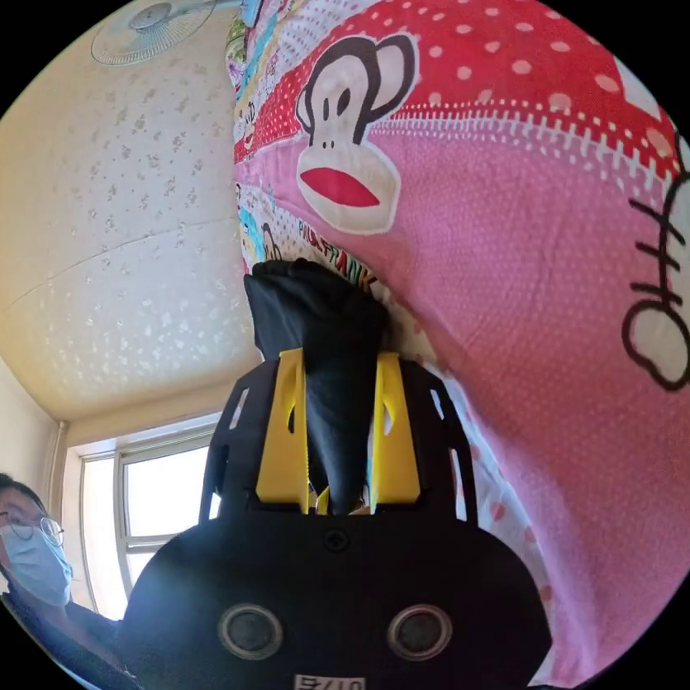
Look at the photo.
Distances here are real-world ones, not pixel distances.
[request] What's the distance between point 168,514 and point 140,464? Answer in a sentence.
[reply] Taking depth into account, point 168,514 and point 140,464 are 0.53 meters apart.
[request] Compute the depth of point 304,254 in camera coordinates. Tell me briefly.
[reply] Point 304,254 sits 0.26 meters from the camera.
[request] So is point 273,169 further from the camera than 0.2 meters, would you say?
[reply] yes
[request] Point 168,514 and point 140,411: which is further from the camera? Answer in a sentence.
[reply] Measured from the camera, the farther of point 168,514 and point 140,411 is point 140,411.
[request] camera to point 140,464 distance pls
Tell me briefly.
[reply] The camera sees point 140,464 at a depth of 1.23 meters.
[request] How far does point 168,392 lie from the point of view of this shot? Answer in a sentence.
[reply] From where the picture was taken, point 168,392 is about 1.50 meters away.
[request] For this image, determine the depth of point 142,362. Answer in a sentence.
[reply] In this image, the depth of point 142,362 is roughly 1.25 meters.
